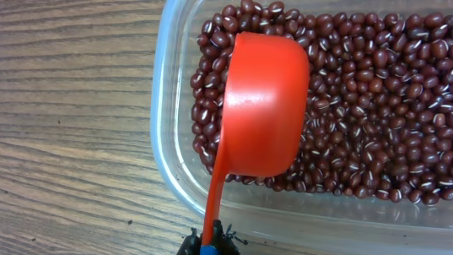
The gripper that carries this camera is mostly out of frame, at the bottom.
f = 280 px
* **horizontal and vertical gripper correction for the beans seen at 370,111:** Right: 8.2 centimeters; up: 3.0 centimeters
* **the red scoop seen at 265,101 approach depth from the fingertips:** 2.4 centimeters
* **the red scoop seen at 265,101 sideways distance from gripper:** Right: 1.7 centimeters
